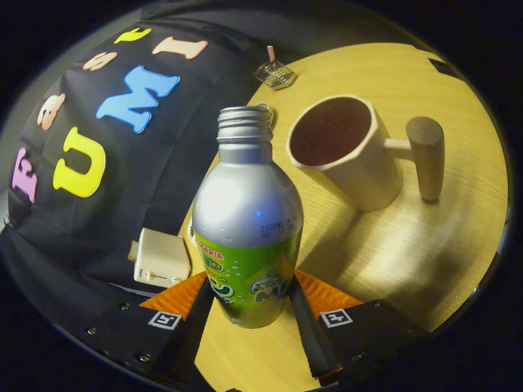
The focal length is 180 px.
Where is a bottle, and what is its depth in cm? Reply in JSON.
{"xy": [247, 208], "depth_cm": 8.0}
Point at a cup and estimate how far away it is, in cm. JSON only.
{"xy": [358, 181], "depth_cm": 11.4}
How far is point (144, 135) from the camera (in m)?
0.59
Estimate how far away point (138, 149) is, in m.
0.60
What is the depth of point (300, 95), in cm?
36.9
